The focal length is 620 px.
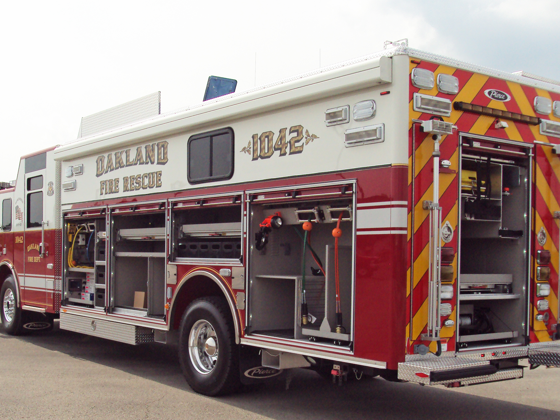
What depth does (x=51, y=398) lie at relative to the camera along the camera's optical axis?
6.35 meters

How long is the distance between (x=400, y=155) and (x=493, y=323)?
83.3 inches

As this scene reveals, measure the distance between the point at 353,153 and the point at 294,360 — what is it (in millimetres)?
1996

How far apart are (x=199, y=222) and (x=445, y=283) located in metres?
3.15

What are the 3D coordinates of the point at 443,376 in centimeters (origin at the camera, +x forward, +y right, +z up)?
(450, 118, -121)

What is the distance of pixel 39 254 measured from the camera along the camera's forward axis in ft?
32.4

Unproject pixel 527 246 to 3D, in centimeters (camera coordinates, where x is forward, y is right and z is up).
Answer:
(573, 228, -34)

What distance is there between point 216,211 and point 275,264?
1249mm

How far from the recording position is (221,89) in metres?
8.03

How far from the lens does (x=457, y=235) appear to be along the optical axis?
5.20m

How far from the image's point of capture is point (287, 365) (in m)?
5.73

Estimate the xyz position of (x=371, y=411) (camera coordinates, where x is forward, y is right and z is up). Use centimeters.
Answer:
(597, 88, -193)

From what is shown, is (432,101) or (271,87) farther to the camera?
(271,87)

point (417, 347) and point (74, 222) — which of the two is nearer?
point (417, 347)

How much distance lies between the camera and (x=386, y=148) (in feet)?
16.0

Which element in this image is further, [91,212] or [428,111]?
[91,212]

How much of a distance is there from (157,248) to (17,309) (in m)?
3.72

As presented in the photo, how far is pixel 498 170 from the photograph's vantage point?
5777 millimetres

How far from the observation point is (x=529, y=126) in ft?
19.2

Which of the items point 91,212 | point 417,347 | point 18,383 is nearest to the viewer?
point 417,347

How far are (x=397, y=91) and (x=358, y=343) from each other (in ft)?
6.62

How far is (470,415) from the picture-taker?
5826 millimetres

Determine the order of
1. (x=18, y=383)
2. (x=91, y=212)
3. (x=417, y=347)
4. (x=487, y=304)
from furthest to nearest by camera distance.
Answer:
1. (x=91, y=212)
2. (x=18, y=383)
3. (x=487, y=304)
4. (x=417, y=347)
